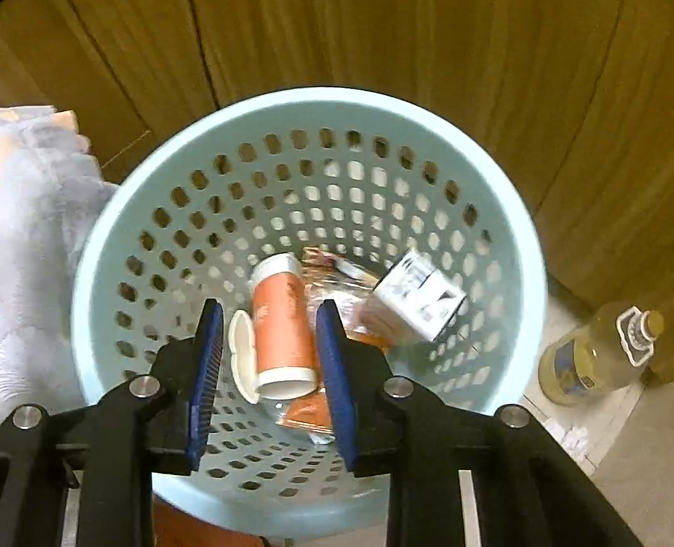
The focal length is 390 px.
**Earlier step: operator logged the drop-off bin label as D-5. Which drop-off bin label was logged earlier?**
The logged drop-off bin label was D-5.

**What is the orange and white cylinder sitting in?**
It's inside the round, pale blue-green basket with holes in its sides.

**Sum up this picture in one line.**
A two-fingered gripper is held over a round perforated container with a few packaged items inside.

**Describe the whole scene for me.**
A pale blue-green perforated basket sits in front of wood-grain panels, holding an orange and white cylinder, a white box and some crinkly wrappers. A bottle of yellowish liquid stands on the floor to the right, and a grey fluffy fabric is on the left. Two dark gripper fingers with blue inner faces reach in from the bottom.

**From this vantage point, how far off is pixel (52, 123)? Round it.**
24 centimeters

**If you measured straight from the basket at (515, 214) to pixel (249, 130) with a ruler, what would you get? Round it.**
18 centimeters

